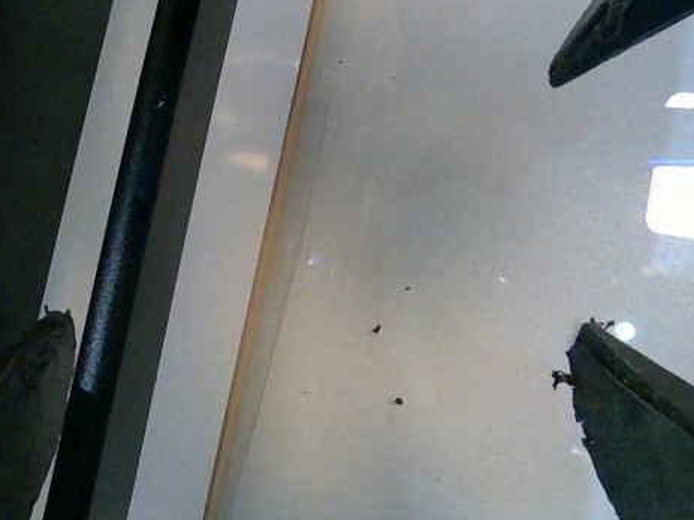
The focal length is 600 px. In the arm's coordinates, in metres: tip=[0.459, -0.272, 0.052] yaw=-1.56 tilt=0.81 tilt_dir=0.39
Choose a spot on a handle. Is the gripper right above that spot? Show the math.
Handle: at (138, 183)
Where the gripper would land: (412, 348)
Error right in the picture ≈ -0.018 m
Error up in the picture ≈ 0.021 m
Picture right, in the arm's axes = (cos(yaw), sin(yaw)) = (cos(-1.56), sin(-1.56)) = (0.011, -1.000)
Picture up, in the arm's axes = (-sin(yaw), cos(yaw)) = (1.000, 0.011)
Move = error right * picture right + error up * picture up = -0.018 * (0.011, -1.000) + 0.021 * (1.000, 0.011) = (0.021, 0.018) m
Target = tip + move = (0.459, -0.272) + (0.021, 0.018) = (0.480, -0.254) m
Distance to move = sqrt(0.021^2 + 0.018^2) = 0.028 m
Lined up (within 0.02 m)? 0.028 >= 0.02, so no
